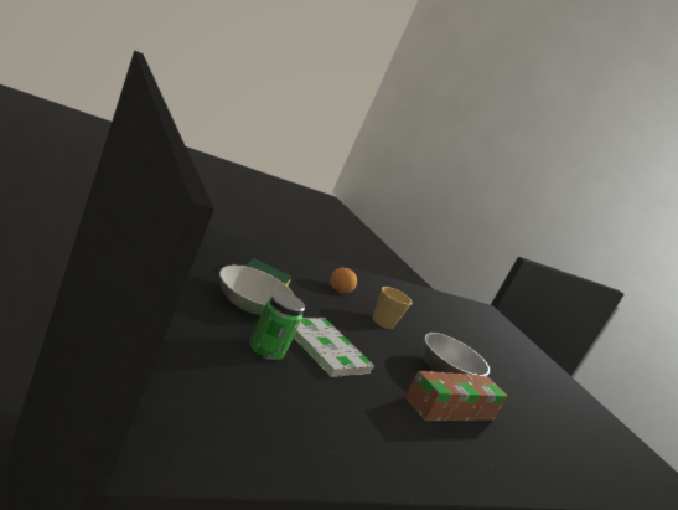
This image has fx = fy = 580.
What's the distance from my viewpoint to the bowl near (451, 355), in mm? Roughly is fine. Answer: 1374 mm
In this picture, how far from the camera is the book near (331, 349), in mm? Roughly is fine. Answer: 1148 mm
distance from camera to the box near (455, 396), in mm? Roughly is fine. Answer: 1096 mm
